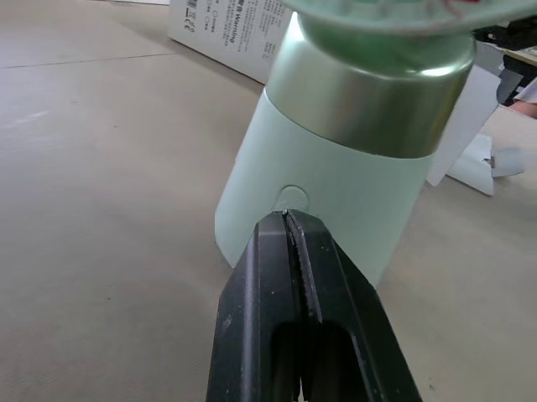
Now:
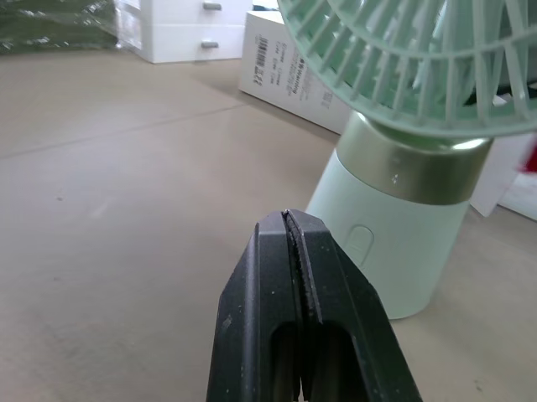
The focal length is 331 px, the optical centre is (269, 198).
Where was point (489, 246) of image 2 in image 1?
[440, 217]
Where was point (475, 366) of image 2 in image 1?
[429, 358]
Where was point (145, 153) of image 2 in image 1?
[24, 96]
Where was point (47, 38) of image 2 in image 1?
out of view
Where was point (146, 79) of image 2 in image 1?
[45, 12]
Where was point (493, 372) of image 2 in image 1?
[449, 363]
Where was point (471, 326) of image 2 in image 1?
[423, 308]
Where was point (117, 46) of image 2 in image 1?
out of view
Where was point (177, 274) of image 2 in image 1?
[40, 255]
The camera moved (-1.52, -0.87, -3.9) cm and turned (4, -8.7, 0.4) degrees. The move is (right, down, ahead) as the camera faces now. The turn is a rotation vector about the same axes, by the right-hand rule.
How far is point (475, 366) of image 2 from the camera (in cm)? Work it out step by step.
Same point in image 1: (429, 358)
Lens distortion: small
Corrected for the turn = (429, 358) rotated by (-4, 8.7, -0.4) degrees = (506, 403)
Parallax in y = 403 - 366 = 37 px
Pixels from centre = 403 - 198 = 205 px
Depth = (focal length * move down - pixels from centre * move ahead) / parallax = (331 * (-0.87) - 205 * (-3.9)) / 37 = (-287.97 - (-799.5)) / 37 = 511.53 / 37 = 13.8 cm
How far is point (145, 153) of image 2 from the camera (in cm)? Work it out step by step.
Same point in image 1: (24, 96)
Lens distortion: small
Corrected for the turn = (24, 96) rotated by (-4, 8.7, -0.4) degrees = (97, 130)
Parallax in x = 97 - 145 = -48 px
Pixels from centre = 97 - 269 = -172 px
Depth = (focal length * move right - pixels from centre * move ahead) / parallax = (331 * (-1.52) - (-172) * (-3.9)) / (-48) = (-503.12 - 670.8) / (-48) = -1173.92 / (-48) = 24.5 cm
